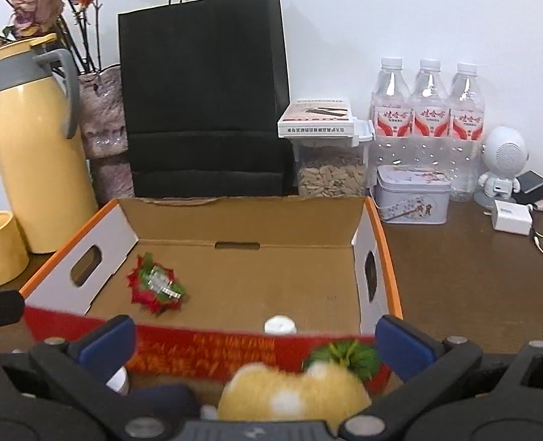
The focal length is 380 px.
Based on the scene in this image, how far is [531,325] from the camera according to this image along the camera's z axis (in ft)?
1.02

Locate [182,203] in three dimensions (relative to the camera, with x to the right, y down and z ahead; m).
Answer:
(-0.112, -0.021, 0.464)

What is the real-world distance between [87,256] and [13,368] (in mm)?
372

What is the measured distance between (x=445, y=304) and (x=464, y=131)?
30.1cm

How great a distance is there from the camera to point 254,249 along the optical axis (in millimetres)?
475

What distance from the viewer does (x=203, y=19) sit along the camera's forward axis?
469mm

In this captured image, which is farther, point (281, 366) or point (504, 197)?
point (504, 197)

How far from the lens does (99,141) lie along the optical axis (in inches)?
22.27

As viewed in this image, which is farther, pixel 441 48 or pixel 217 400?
pixel 441 48

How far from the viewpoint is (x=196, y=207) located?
1.524 feet

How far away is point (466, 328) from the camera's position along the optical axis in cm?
32.4

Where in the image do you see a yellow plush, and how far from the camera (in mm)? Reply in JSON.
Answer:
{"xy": [292, 392], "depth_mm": 206}

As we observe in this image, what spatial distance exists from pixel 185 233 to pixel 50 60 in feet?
1.00

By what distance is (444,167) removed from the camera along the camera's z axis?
0.56m

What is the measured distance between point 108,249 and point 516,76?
2.227 ft

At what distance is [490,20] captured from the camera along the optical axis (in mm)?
472

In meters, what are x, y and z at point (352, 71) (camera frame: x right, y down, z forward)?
(0.132, -0.241, 0.566)

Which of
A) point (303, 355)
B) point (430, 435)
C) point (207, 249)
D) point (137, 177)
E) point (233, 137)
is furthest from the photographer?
point (137, 177)
